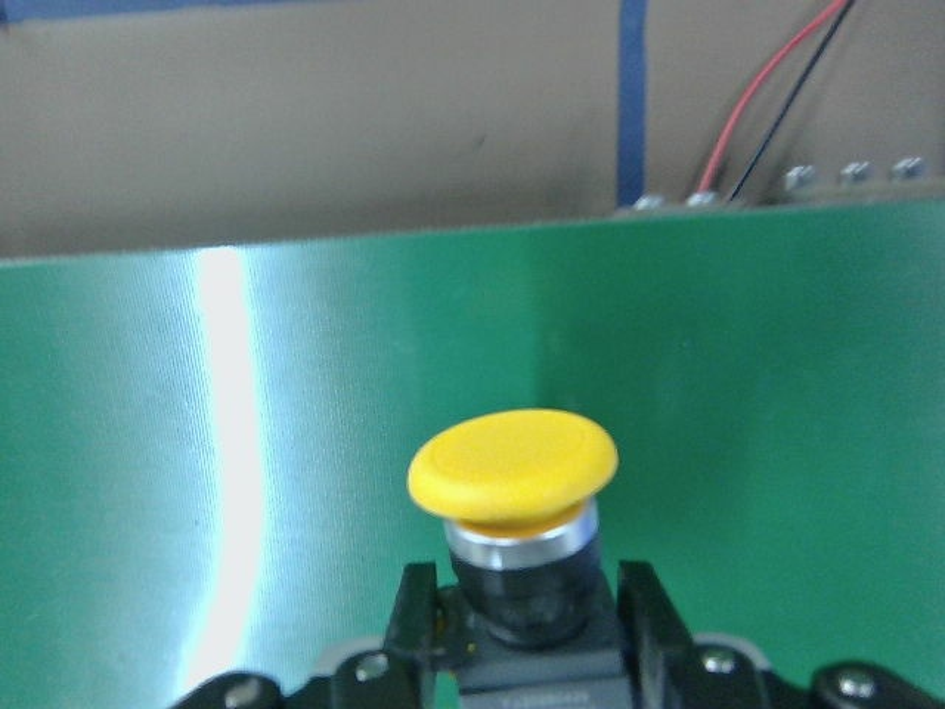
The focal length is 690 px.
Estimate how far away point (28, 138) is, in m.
0.27
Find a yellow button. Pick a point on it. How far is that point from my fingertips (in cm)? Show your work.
Where the fingertips would meet: pixel (525, 601), depth ~ 16.0 cm
Yellow button: pixel (510, 468), depth ~ 13.3 cm
Ahead = object depth - fingertip depth = 13.3 - 16.0 = -2.7 cm
Right of the fingertips ~ -0.5 cm
Down from the fingertips ~ -3.5 cm
Straight-line distance = sqrt(ahead**2 + right**2 + down**2) = sqrt((-2.7)**2 + (-0.5)**2 + (-3.5)**2) = 4.4 cm
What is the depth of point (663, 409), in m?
0.20
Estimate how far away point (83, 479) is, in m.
0.21
